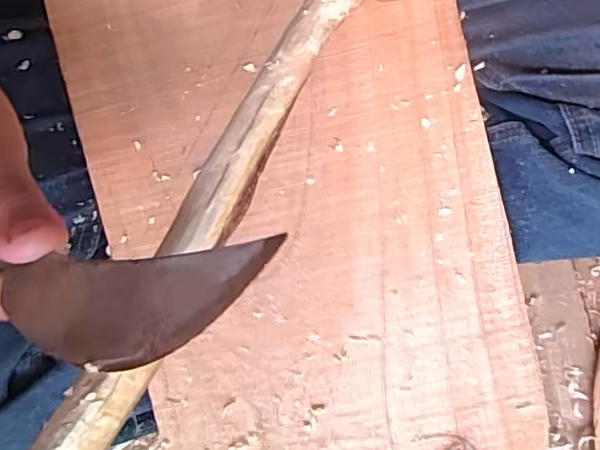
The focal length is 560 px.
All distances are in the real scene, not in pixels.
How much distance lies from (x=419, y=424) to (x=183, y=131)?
0.193 metres

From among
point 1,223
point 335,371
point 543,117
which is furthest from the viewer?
point 335,371

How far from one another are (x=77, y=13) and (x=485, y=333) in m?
0.263

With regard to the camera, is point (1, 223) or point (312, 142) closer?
point (1, 223)

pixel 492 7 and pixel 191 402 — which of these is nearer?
pixel 492 7

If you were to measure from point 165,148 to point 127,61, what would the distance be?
4.8 cm

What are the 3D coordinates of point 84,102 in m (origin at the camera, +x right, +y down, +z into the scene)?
(-0.109, -0.063, 0.289)

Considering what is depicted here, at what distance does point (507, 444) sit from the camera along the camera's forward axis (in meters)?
0.296

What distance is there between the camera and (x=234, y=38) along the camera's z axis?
0.277 meters

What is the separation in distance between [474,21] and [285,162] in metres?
0.124

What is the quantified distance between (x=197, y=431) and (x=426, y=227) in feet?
0.519

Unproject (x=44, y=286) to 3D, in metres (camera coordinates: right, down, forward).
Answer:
(-0.065, 0.015, 0.151)

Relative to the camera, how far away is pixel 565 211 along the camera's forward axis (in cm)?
28.0

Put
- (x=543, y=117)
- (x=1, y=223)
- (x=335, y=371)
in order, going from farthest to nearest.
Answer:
1. (x=335, y=371)
2. (x=543, y=117)
3. (x=1, y=223)

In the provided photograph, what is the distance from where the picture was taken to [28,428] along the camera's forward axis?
30.7 centimetres

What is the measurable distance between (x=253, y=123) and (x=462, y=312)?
18.8cm

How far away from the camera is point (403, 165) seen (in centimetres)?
27.7

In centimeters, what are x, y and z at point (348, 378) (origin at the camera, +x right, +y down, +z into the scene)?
(2.5, 7.7, 29.8)

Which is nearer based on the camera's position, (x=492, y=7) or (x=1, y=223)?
(x=1, y=223)

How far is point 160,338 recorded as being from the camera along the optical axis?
4.46 inches

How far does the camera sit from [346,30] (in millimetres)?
271

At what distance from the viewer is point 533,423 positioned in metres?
0.295

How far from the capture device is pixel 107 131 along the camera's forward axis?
11.41 inches
